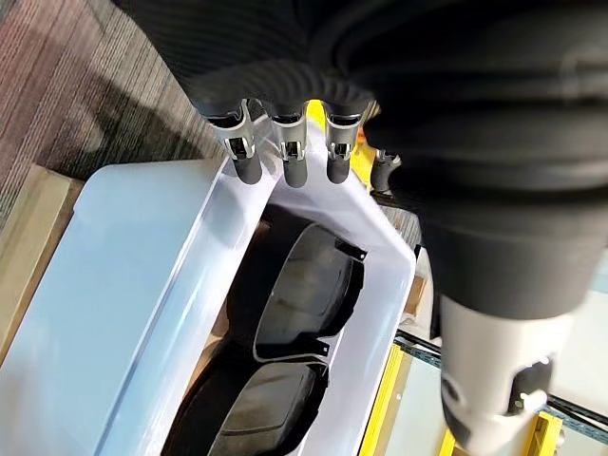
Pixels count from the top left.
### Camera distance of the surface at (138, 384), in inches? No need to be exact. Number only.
6

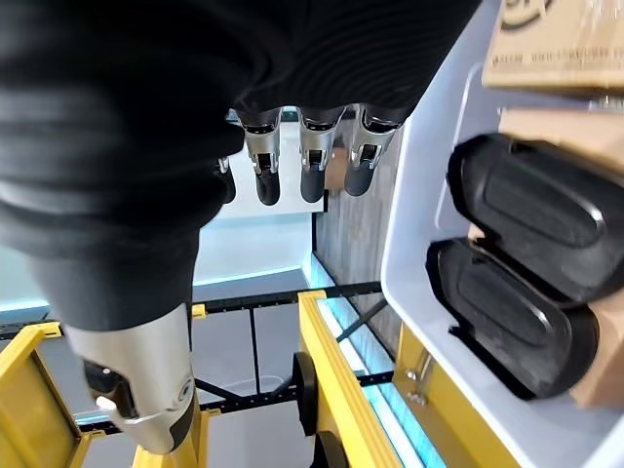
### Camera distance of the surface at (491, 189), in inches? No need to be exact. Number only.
16

